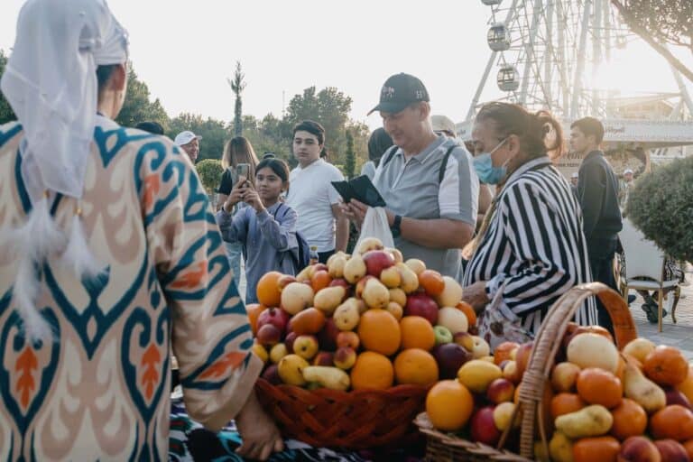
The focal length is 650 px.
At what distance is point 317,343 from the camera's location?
66.3 inches

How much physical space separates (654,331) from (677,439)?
673cm

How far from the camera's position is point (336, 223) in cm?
540

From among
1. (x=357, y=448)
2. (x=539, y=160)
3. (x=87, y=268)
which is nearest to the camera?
(x=87, y=268)

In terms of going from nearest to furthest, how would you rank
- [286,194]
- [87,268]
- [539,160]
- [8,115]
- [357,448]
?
[87,268] < [357,448] < [539,160] < [286,194] < [8,115]

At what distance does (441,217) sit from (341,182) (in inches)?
19.1

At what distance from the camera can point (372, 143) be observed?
15.1 ft

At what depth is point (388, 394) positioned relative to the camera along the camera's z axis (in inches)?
60.4

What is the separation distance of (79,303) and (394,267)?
0.81 metres

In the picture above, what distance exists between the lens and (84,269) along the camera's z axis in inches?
49.9

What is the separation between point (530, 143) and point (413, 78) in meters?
0.69

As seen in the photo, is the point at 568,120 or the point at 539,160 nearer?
the point at 539,160

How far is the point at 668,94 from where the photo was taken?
4612 cm

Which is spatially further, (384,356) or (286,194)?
(286,194)

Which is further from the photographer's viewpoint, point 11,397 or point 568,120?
point 568,120

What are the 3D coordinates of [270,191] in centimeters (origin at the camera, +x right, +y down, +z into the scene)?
(-55, -28, 471)

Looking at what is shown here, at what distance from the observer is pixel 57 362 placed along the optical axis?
1295 millimetres

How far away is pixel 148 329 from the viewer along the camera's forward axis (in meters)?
1.35

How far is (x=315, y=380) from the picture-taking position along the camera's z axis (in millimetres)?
1567

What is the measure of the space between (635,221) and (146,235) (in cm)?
392

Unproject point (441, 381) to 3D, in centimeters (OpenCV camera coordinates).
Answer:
(23, 37, 159)

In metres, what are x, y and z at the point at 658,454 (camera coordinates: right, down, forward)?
(0.62, 0.44, 1.30)

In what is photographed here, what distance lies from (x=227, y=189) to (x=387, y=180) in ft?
8.59
